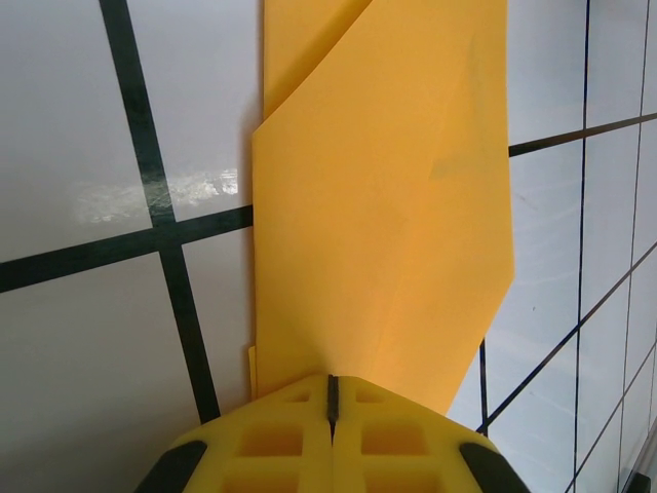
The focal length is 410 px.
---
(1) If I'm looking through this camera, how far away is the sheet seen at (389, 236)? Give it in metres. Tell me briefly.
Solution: 0.102m from the camera.
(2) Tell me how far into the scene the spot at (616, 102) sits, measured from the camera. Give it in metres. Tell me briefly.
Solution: Maybe 0.218m.
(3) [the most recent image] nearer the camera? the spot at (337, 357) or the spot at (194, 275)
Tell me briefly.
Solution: The spot at (194, 275) is nearer the lens.
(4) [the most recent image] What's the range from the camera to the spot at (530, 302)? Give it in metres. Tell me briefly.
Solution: 0.171m, roughly.
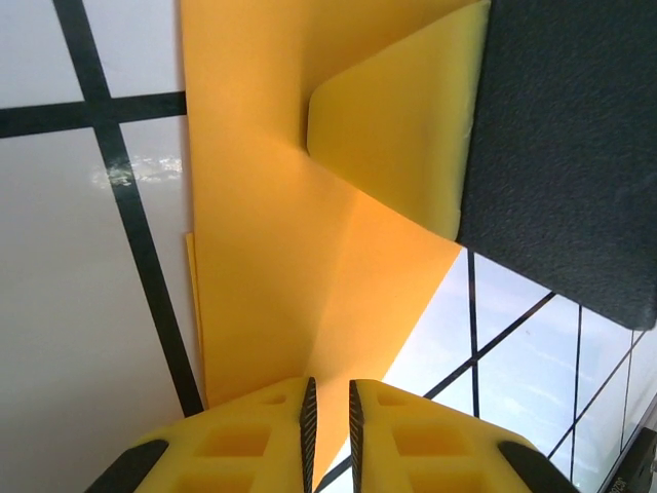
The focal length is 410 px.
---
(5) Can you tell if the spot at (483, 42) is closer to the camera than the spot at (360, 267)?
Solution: yes
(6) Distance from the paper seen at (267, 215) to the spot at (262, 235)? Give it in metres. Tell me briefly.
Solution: Close to 0.004m.
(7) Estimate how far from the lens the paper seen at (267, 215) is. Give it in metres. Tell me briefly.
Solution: It's roughly 0.086m from the lens.
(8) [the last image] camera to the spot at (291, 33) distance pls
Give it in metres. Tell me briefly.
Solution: That's 0.082m.
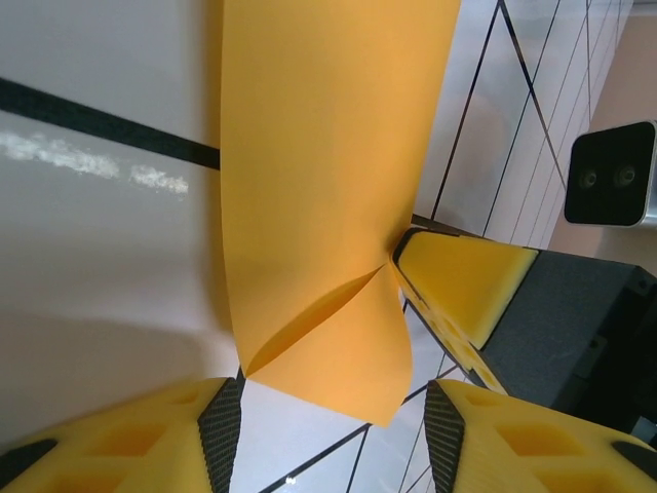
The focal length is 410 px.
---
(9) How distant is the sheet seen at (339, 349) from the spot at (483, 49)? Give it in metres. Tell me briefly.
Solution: Approximately 0.141m.
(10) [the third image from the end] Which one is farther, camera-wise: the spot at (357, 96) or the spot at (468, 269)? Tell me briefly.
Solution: The farther one is the spot at (468, 269).
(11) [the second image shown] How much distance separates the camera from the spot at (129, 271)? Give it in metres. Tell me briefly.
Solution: Looks like 0.071m.
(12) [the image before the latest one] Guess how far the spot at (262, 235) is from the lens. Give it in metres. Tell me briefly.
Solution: It's 0.086m away.
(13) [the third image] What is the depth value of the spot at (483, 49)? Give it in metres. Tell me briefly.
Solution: 0.175m, roughly.
